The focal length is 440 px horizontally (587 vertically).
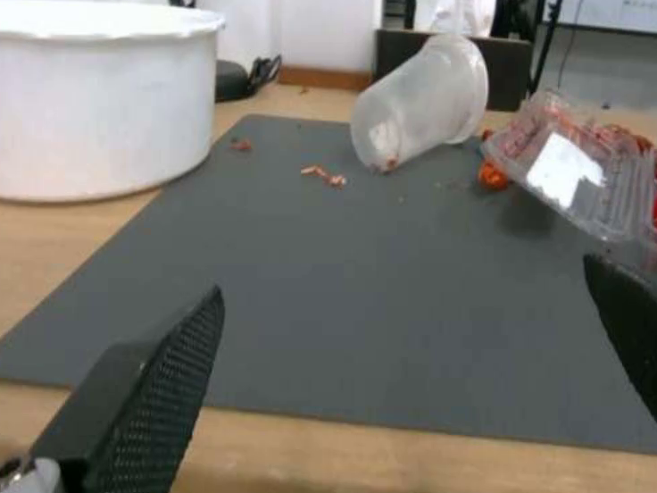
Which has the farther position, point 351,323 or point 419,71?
point 419,71

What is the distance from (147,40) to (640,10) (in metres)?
2.733

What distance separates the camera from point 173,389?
0.307ft

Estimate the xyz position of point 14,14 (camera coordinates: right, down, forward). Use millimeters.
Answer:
(-281, -156, 412)

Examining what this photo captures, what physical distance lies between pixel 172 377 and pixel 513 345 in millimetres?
177

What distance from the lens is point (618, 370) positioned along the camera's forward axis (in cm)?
20.1

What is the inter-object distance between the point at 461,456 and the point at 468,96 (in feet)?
1.074

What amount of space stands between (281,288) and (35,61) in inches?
7.36

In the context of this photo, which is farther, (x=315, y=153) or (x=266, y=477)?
(x=315, y=153)

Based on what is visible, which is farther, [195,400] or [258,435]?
[258,435]

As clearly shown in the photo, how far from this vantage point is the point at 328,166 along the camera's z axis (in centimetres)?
41.0

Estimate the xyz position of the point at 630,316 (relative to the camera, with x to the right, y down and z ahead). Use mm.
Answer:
(69, 12, 94)

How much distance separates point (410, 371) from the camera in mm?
201

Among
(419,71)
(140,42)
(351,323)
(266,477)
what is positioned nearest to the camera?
(266,477)

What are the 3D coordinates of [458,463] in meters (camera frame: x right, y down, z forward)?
(0.050, 0.062, 0.163)

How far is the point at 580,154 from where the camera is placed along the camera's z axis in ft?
1.180

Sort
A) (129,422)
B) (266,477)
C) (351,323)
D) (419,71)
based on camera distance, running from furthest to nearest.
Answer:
(419,71)
(351,323)
(266,477)
(129,422)

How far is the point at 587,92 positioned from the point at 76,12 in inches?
111.05

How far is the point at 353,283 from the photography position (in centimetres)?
25.7

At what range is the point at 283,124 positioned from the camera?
522mm

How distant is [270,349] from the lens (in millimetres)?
212

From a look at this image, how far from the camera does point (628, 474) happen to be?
15.7 cm

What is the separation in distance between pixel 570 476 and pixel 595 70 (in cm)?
290.9
